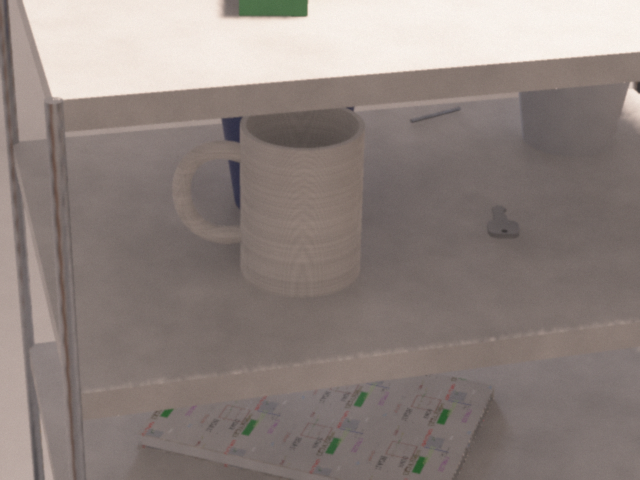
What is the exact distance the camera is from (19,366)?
133.55 inches

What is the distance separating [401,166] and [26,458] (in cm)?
224.9

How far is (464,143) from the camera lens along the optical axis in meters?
1.024

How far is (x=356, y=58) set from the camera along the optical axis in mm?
734

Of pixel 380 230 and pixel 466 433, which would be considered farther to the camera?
pixel 466 433

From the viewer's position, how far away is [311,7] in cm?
79.6

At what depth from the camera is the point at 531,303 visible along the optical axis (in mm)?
841

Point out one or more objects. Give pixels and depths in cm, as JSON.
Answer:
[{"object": "key", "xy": [502, 225], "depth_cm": 91.5}]

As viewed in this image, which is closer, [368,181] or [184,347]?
[184,347]

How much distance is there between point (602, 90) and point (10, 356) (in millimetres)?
2613

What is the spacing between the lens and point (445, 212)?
0.935m

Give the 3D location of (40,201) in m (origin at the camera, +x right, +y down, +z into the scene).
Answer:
(-0.167, -0.023, 0.937)

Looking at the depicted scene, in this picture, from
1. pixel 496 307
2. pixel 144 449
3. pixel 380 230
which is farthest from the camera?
pixel 144 449

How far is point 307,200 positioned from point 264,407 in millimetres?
229

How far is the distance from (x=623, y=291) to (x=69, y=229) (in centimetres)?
31.6

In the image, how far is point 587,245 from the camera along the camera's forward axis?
0.901 m

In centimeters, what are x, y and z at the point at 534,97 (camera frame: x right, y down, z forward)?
(13.7, -9.1, 99.8)

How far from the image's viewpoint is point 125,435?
0.990m
